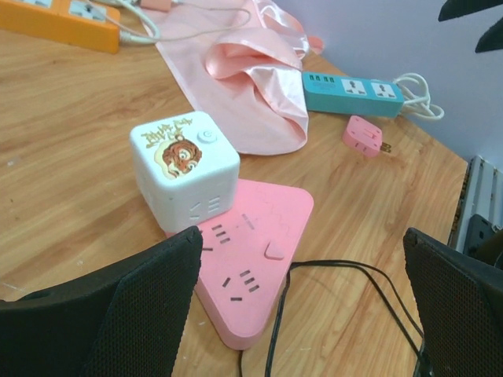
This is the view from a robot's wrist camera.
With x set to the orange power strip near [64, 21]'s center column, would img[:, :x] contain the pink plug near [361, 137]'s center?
No
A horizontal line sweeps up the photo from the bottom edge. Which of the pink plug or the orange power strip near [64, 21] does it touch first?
The pink plug
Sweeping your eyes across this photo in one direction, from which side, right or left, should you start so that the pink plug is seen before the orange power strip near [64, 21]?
Right
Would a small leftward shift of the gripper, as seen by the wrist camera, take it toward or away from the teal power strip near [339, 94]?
Away from
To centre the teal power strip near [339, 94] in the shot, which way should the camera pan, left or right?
Right
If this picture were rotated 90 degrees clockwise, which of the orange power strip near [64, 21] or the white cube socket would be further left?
The white cube socket
